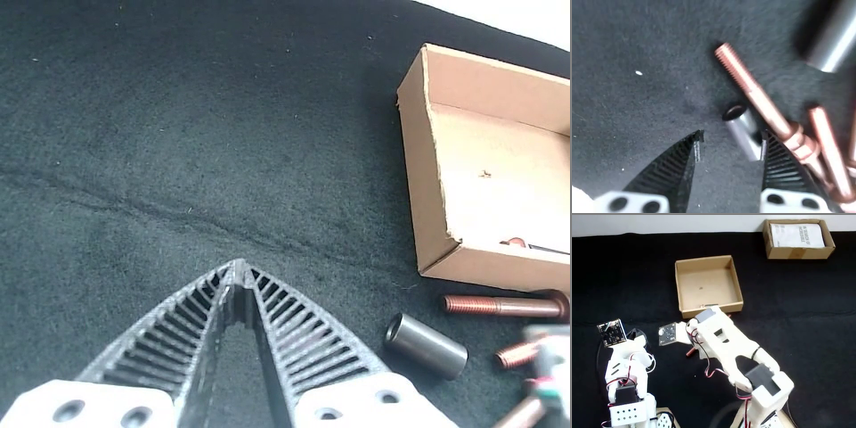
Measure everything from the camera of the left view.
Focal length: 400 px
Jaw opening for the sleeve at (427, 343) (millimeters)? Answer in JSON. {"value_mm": 16}
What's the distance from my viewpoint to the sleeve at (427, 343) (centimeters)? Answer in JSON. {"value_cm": 16.6}
